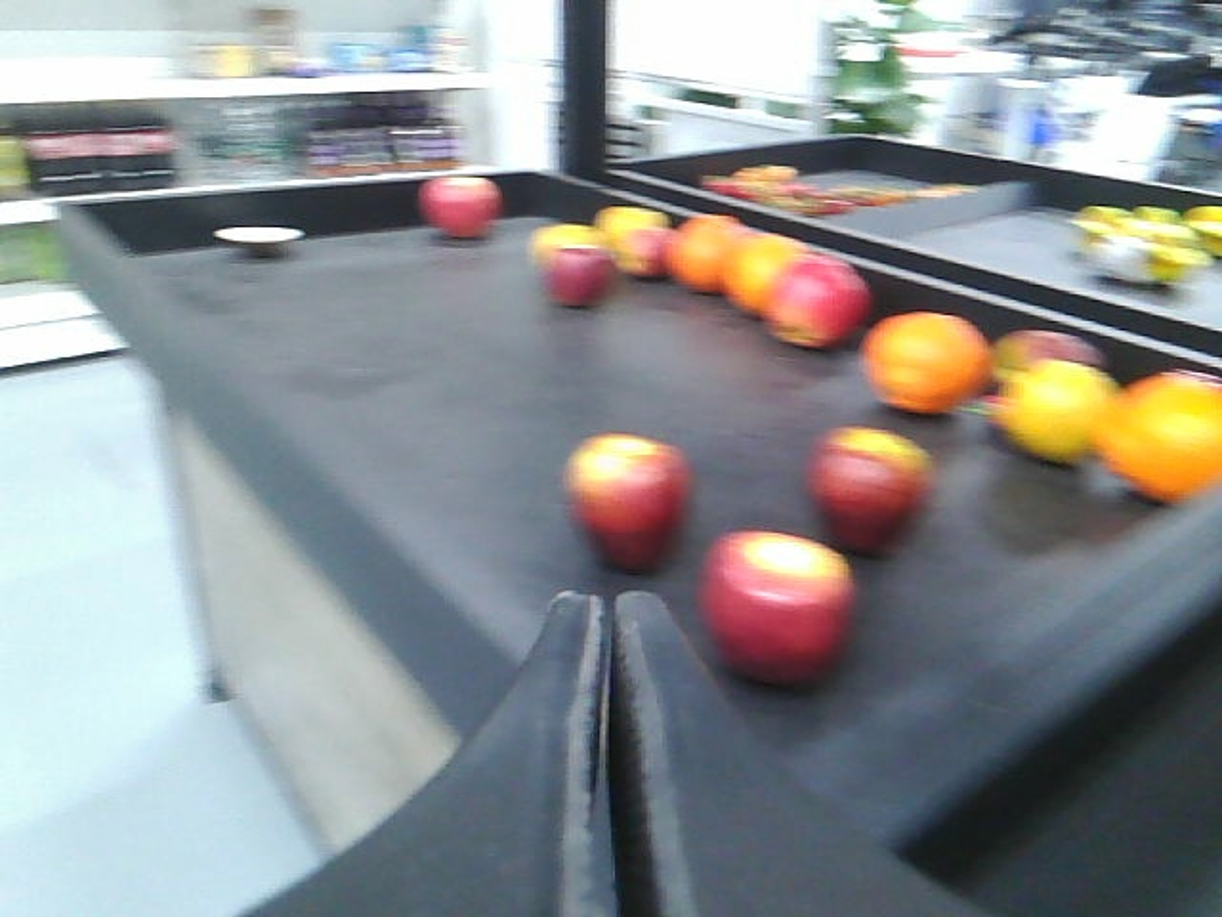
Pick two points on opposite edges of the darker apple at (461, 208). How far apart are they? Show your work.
Actual span: about 8.6 cm
Edges: (461, 176), (461, 237)
Span in pixels = 237 - 176 = 61 px
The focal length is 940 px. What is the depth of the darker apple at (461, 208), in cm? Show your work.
Distance = focal length * actual span / span in pixels = 940 * 8.6 / 61 = 132.5 cm
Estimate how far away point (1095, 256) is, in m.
1.301
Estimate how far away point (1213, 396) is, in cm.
69.8
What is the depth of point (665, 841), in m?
0.069
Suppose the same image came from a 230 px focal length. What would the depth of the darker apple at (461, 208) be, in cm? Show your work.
Distance = focal length * actual span / span in pixels = 230 * 8.6 / 61 = 32.4 cm
